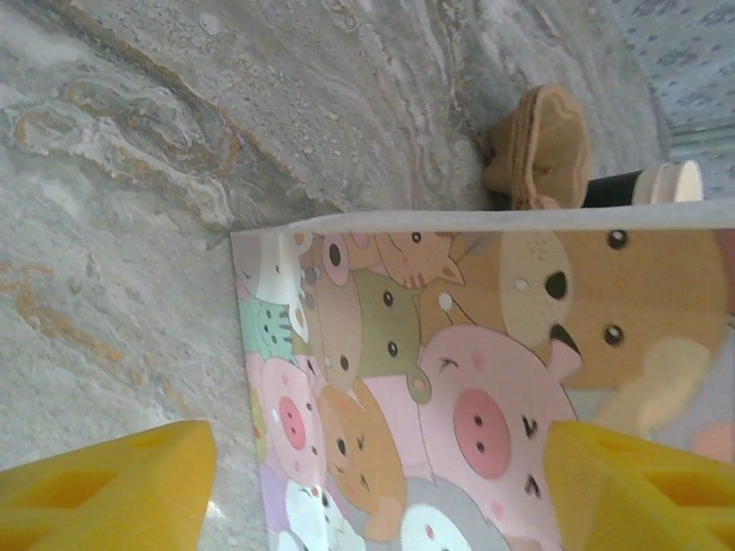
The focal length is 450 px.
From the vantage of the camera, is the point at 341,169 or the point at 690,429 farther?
the point at 341,169

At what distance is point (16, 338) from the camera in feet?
0.606

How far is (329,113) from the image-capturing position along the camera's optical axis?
0.285m

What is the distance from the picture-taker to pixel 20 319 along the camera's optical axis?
0.607 ft

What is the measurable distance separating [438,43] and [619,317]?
317 millimetres

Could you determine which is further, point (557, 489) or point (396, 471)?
point (396, 471)

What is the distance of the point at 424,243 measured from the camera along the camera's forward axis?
0.138 m

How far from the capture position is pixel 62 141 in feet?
0.628

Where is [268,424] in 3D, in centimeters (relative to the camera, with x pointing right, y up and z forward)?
(-5.8, -8.2, 24.8)

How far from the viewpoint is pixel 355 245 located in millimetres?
164

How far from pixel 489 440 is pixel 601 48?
59.6 cm

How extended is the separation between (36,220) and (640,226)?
21.8 centimetres

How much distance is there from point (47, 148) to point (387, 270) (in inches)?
6.13

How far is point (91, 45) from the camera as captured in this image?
19.7 centimetres

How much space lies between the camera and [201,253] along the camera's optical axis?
23.5 cm

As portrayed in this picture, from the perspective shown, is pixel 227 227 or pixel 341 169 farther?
pixel 341 169

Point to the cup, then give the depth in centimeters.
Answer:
(643, 187), 39.3 centimeters

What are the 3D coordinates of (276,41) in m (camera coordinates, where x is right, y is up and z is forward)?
(-0.056, 0.135, 0.257)
